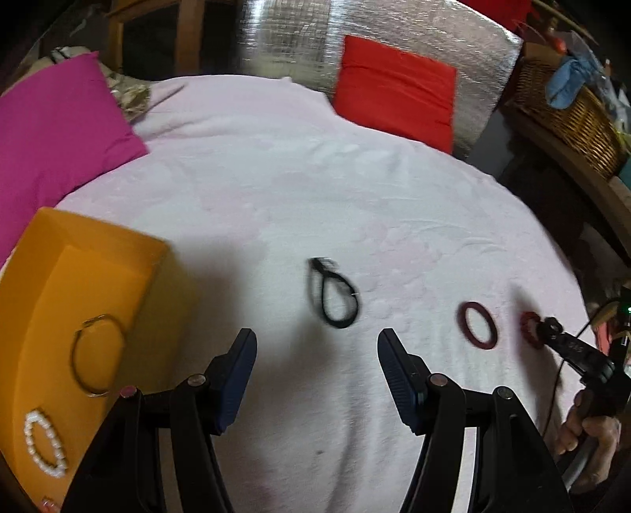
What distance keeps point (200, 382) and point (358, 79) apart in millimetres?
792

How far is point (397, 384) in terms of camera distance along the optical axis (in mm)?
85

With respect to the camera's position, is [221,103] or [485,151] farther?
[485,151]

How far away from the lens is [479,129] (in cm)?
67.9

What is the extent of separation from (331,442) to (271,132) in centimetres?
45.3

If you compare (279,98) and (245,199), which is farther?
(279,98)

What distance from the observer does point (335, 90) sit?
57.6 centimetres

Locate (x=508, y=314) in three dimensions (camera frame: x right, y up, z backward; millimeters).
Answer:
(223, -50, -211)

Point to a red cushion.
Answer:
(394,87)

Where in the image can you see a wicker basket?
(568, 114)

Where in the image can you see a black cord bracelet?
(335,294)

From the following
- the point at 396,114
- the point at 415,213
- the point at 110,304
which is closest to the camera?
the point at 110,304

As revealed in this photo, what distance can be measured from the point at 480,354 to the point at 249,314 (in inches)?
8.06

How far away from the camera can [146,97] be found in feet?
0.986

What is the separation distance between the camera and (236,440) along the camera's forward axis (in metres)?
0.118

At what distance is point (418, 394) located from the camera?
6.9 cm

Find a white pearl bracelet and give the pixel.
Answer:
(43, 442)

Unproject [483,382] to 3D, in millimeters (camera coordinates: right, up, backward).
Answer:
(148, -98, -159)

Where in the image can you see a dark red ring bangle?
(479, 325)

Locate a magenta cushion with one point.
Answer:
(52, 137)

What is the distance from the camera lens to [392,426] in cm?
13.6

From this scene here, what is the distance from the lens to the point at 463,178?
0.429m

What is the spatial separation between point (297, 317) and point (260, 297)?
32 mm
